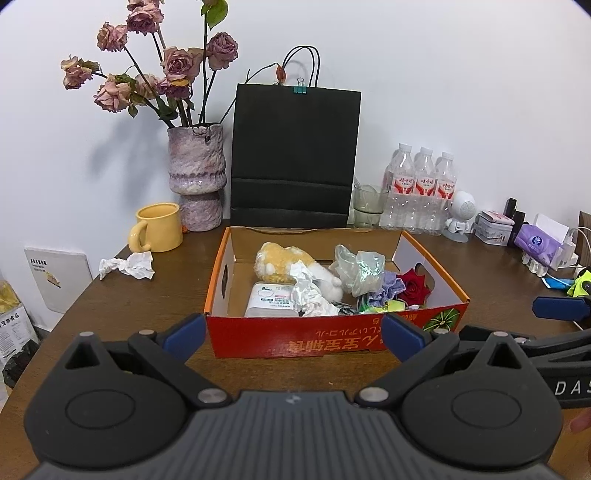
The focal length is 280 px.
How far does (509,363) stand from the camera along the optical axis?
66 millimetres

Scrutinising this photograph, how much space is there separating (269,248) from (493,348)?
32.5cm

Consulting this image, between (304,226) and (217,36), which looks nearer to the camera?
(217,36)

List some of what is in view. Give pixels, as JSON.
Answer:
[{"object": "dried roses", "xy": [155, 81]}]

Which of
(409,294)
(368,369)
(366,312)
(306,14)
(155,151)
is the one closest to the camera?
(368,369)

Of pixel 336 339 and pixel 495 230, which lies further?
pixel 495 230

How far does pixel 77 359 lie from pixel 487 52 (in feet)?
3.085

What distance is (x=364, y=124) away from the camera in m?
0.604

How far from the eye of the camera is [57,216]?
69.3 cm

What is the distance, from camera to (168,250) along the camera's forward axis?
1.713 ft

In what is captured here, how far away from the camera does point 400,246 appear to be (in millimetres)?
501

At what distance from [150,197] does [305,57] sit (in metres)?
0.542

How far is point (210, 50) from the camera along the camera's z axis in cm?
37.8

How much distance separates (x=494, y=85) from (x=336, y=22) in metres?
0.474

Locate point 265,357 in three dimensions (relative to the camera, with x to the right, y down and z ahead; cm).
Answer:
(-3.4, 12.8, 30.5)

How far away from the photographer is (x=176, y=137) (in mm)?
500

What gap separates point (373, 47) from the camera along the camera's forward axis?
509 millimetres

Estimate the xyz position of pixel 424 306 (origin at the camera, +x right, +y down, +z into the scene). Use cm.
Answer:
(20.7, 9.4, 39.8)
